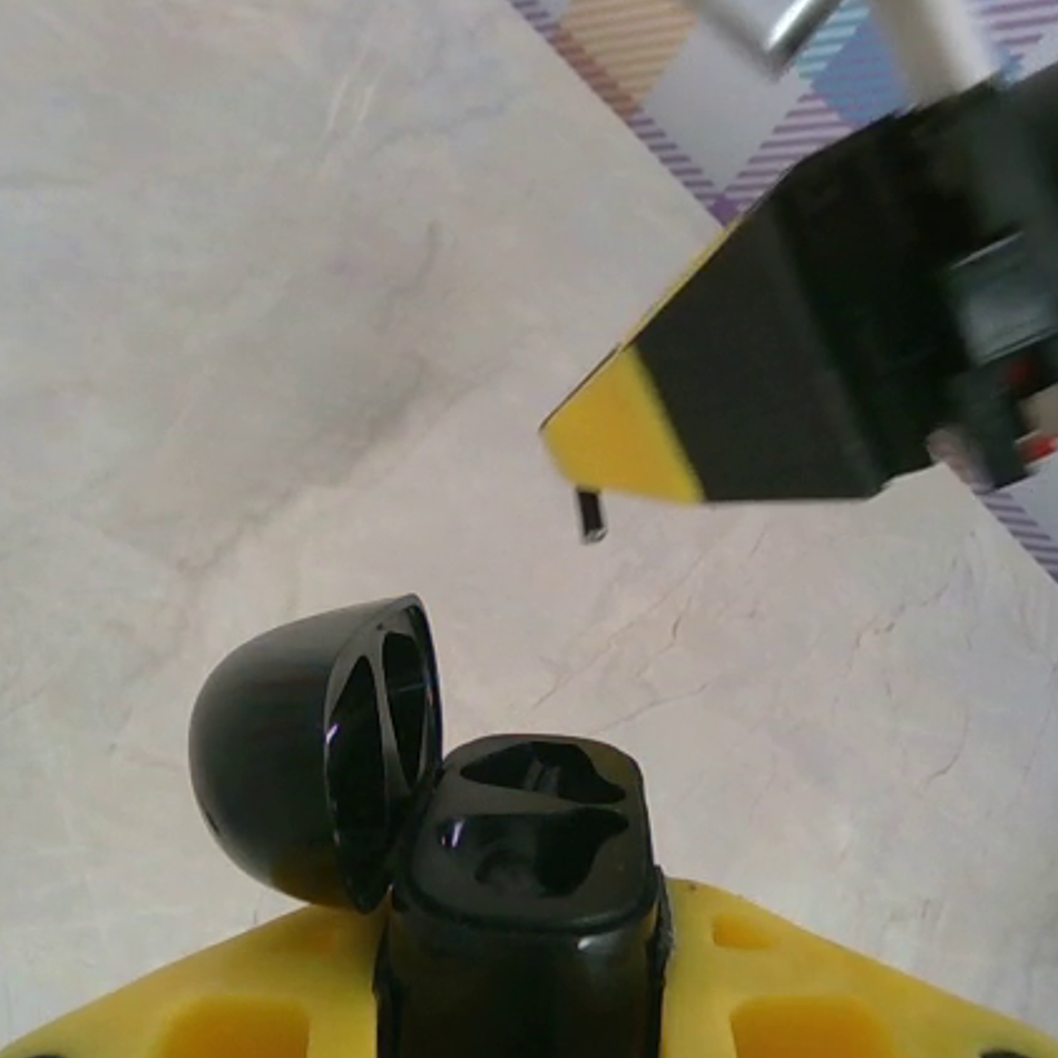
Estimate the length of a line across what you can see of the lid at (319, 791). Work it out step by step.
Real size ~ 2.2 cm
Edges: (305, 620), (329, 905)
Size in the image = sqrt((329 - 305)**2 + (905 - 620)**2) = 286 px
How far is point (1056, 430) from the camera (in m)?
0.169
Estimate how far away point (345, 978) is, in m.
0.071
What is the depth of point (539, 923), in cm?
6.5
